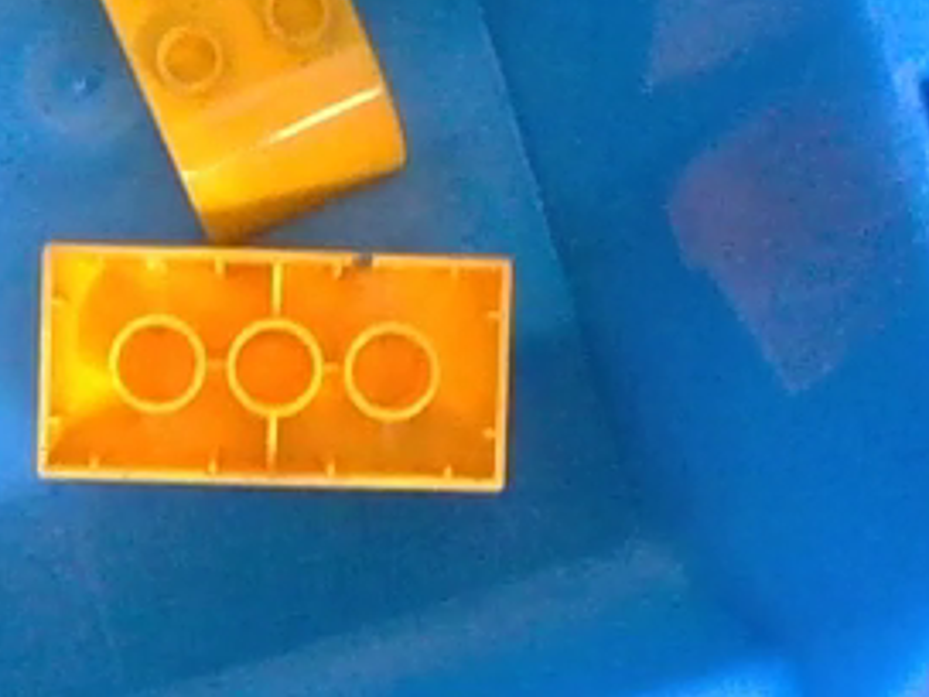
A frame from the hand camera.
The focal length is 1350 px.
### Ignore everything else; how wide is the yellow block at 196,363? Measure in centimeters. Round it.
approx. 3 centimeters

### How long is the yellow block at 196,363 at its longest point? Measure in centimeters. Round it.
approx. 6 centimeters

